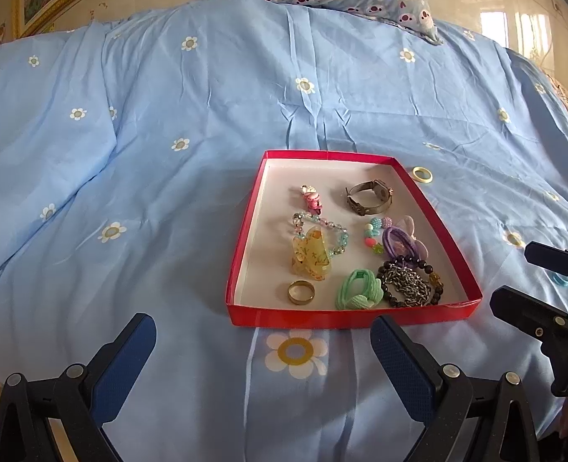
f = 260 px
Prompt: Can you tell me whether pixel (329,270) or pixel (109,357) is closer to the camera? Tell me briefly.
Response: I'd say pixel (109,357).

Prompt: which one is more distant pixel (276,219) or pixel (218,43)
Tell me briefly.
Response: Pixel (218,43) is more distant.

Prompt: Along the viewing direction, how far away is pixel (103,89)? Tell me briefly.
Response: Estimated at 54.2 centimetres.

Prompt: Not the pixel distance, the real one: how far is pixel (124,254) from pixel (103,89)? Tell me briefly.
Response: The distance is about 61.9 centimetres.

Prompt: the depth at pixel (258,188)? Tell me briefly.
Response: I'd say 31.4 centimetres.

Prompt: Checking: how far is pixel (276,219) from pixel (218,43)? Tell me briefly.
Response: Roughly 53.1 centimetres.

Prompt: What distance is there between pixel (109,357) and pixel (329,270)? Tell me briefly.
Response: 18.5 centimetres

